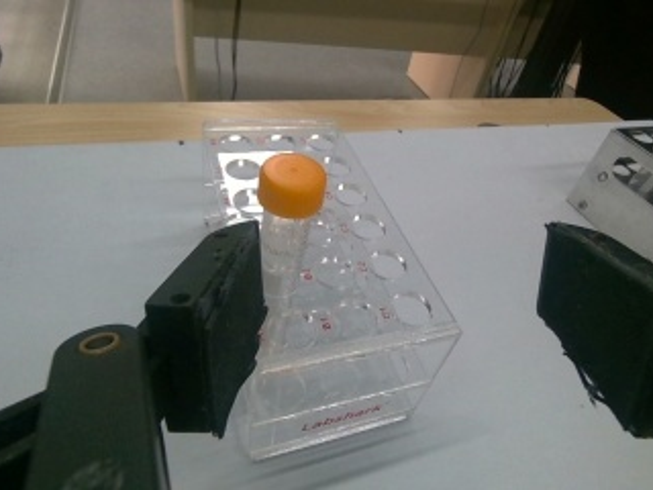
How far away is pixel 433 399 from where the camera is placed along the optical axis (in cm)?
22.3

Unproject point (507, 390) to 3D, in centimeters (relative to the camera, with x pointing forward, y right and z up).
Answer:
(23.2, 9.8, -7.9)

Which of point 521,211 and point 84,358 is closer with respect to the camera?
point 84,358

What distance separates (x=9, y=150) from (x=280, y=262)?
268mm

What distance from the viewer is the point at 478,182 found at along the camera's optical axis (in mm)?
381

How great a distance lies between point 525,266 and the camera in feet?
1.015

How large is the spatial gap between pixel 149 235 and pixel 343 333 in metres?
0.168

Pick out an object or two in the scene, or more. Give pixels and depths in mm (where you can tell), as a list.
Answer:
- clear rack [333,297]
- orange-capped tube [288,217]: 138 mm

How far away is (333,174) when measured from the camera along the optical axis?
0.762ft

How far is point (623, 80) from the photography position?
3.945ft

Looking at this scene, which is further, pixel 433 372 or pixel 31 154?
pixel 31 154

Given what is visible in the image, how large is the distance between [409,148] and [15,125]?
327mm

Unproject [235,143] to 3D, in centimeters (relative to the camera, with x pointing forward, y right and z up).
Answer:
(23.6, -4.7, 5.3)

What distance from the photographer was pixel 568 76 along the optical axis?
1.426 meters

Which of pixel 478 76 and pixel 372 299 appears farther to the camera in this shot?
pixel 478 76

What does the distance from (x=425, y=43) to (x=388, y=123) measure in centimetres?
131.6

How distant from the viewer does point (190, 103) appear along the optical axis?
1.443 ft

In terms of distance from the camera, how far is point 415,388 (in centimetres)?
19.1
